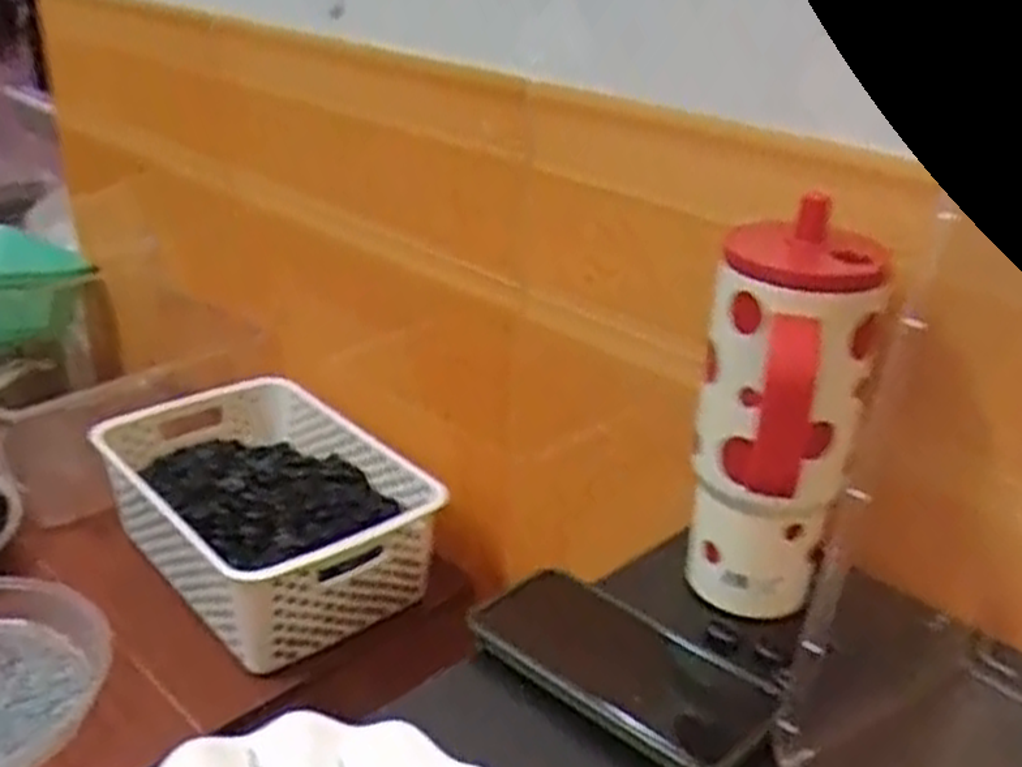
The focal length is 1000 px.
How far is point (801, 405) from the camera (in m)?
0.502
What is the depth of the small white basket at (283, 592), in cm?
93.1
